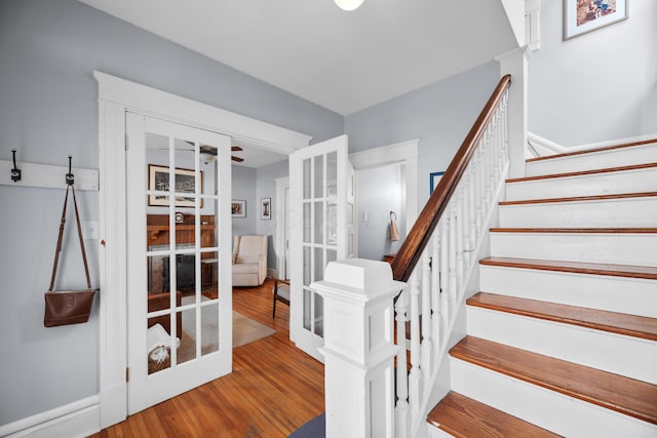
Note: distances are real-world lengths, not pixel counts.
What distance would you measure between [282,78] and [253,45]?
45 cm

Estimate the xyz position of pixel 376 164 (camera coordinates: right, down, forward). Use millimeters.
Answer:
(549, -625, 2992)

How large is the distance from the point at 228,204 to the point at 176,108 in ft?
2.58

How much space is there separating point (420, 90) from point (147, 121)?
2396 mm

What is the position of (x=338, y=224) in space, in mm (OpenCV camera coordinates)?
(82, 43, 2182)

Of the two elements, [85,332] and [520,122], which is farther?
[520,122]

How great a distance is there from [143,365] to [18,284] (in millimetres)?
829

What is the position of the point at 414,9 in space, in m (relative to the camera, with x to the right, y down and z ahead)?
(0.55, -1.34, 1.66)

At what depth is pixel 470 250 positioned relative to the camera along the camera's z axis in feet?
4.43

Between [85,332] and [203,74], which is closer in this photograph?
[85,332]

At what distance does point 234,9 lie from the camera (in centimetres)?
164

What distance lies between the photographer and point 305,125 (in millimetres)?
2795

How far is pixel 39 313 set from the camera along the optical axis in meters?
1.44

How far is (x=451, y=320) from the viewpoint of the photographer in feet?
3.76

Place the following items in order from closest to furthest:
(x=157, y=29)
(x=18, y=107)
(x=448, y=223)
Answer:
1. (x=448, y=223)
2. (x=18, y=107)
3. (x=157, y=29)

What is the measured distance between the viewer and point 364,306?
0.68 metres

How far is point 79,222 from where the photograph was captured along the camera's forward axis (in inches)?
60.4

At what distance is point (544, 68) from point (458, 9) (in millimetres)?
1686

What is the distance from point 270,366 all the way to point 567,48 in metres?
4.07

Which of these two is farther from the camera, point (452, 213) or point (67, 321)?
point (67, 321)

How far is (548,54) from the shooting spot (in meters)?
2.63

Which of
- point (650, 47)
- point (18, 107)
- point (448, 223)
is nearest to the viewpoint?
point (448, 223)

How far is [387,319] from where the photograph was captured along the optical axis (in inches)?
30.5
